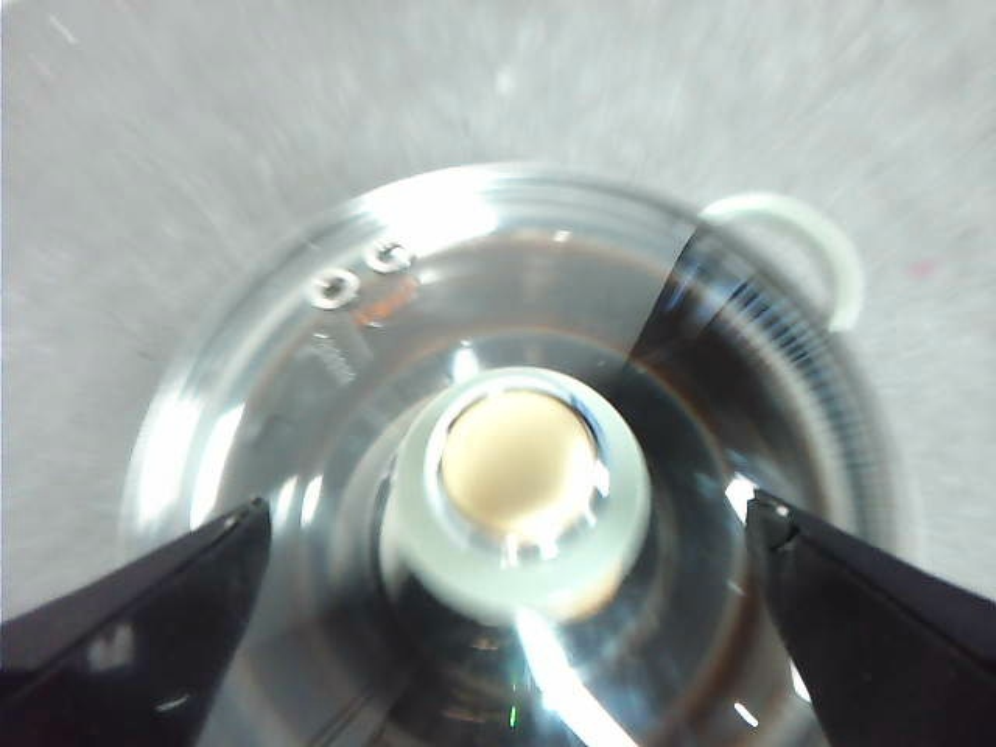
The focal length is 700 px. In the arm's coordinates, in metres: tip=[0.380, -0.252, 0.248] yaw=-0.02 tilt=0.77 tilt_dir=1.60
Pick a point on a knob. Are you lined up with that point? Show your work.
Knob: pixel (514, 497)
Going straight down, the gripper lands at: (519, 557)
Offset right in the image ≈ -0.001 m
Offset up in the image ≈ 0.013 m
Image right, in the arm's axes = (cos(yaw), sin(yaw)) = (cos(-0.02), sin(-0.02)) = (1.000, -0.020)
Image up, in the arm's axes = (-sin(yaw), cos(yaw)) = (0.020, 1.000)
Move = offset right * image right + offset up * image up = -0.001 * (1.000, -0.020) + 0.013 * (0.020, 1.000) = (-0.001, 0.013) m
Target = tip + move = (0.380, -0.252) + (-0.001, 0.013) = (0.379, -0.239) m
Length of the move = sqrt((-0.001)^2 + 0.013^2) = 0.013 m
Lined up (within 0.02 m)? 0.013 < 0.02, so yes
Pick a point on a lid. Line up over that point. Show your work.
Lid: pixel (279, 388)
Going straight down, the gripper lands at: (519, 557)
Offset right in the image ≈ -0.088 m
Offset up in the image ≈ 0.070 m
Image right, in the arm's axes = (cos(yaw), sin(yaw)) = (cos(-0.02), sin(-0.02)) = (1.000, -0.020)
Image up, in the arm's axes = (-sin(yaw), cos(yaw)) = (0.020, 1.000)
Move = offset right * image right + offset up * image up = -0.088 * (1.000, -0.020) + 0.070 * (0.020, 1.000) = (-0.087, 0.072) m
Target = tip + move = (0.380, -0.252) + (-0.087, 0.072) = (0.293, -0.180) m
Length of the move = sqrt((-0.087)^2 + 0.072^2) = 0.113 m
Already lined up (within 0.02 m)? 0.113 >= 0.02, so no
